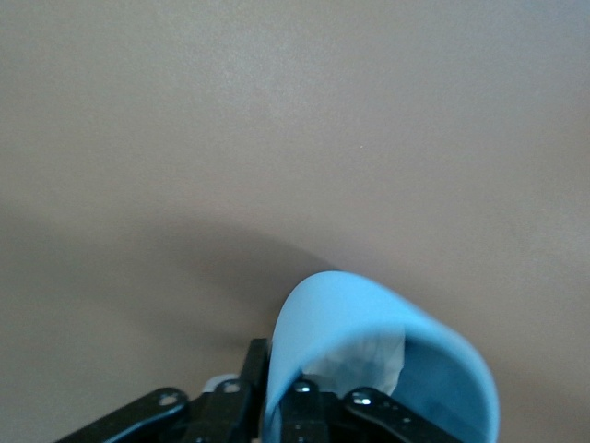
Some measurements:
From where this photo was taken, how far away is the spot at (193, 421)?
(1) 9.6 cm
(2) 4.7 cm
1
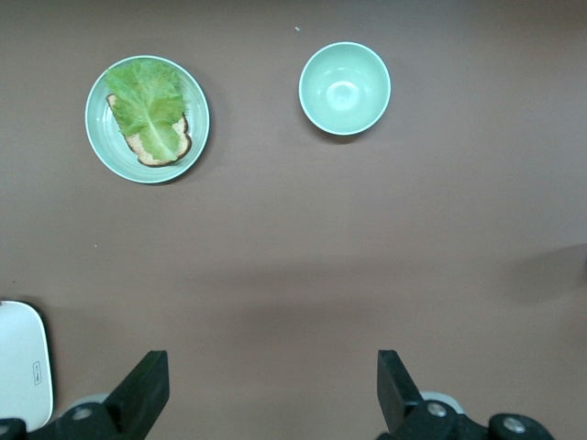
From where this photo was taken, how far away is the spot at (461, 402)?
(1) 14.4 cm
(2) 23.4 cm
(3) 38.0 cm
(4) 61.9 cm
4
